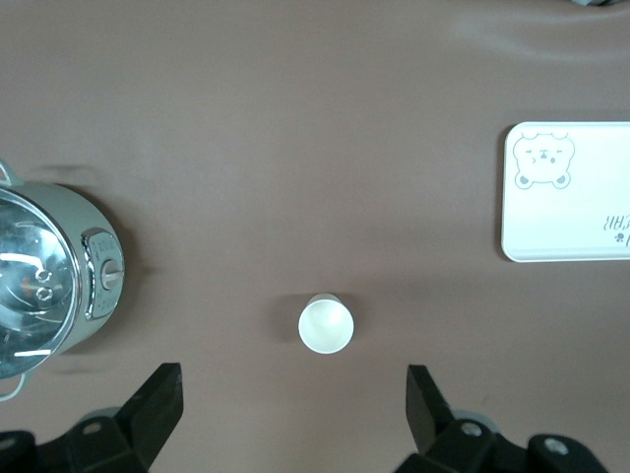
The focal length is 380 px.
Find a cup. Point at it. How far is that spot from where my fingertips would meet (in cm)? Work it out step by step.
Where the fingertips would meet: at (294, 385), depth: about 16.4 cm
Cup: at (327, 324), depth: about 54.3 cm
Forward = object depth - fingertip depth = 54.3 - 16.4 = 37.9 cm
Right of the fingertips: about 2.3 cm
Down from the fingertips: about 5.7 cm
Total distance = sqrt(forward^2 + right^2 + down^2) = sqrt(37.9^2 + 2.3^2 + 5.7^2) = 38.4 cm
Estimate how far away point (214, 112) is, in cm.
57.4
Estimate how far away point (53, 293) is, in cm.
50.3
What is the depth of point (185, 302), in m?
0.601
